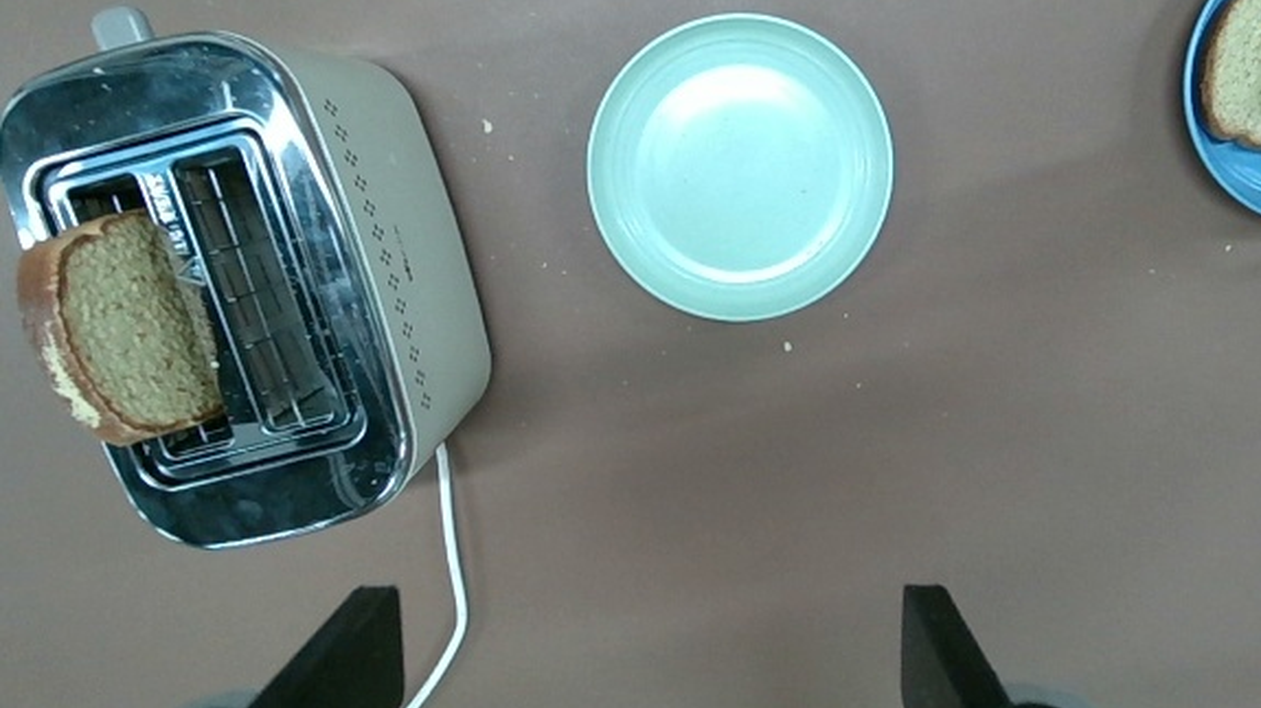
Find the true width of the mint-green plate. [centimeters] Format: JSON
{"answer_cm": 19.9}
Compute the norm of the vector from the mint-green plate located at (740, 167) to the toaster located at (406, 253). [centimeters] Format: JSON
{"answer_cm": 22.0}
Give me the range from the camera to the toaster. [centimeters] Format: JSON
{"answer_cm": 46.5}
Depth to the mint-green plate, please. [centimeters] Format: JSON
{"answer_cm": 56.6}
